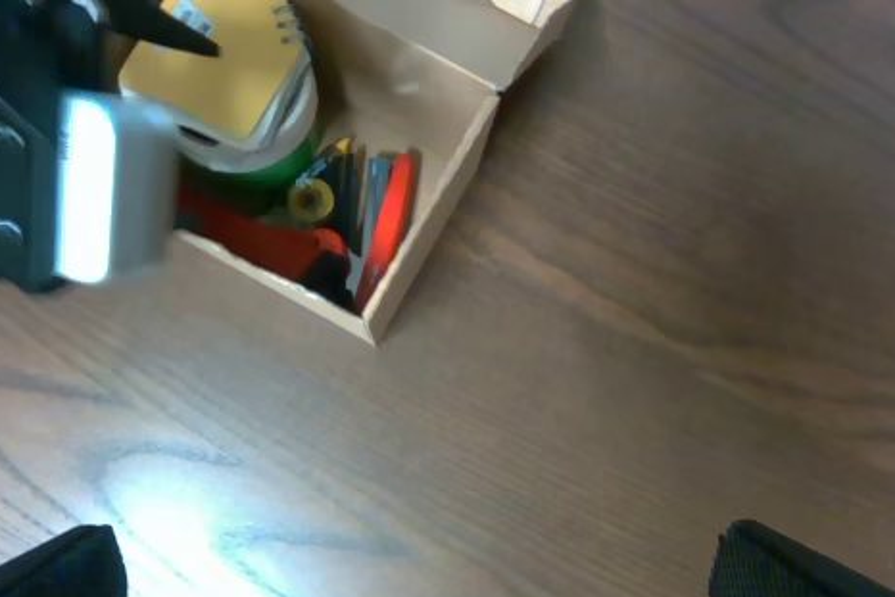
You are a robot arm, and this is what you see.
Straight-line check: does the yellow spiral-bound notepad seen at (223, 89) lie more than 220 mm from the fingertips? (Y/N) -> Y.
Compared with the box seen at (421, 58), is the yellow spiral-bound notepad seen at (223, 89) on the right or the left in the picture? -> Left.
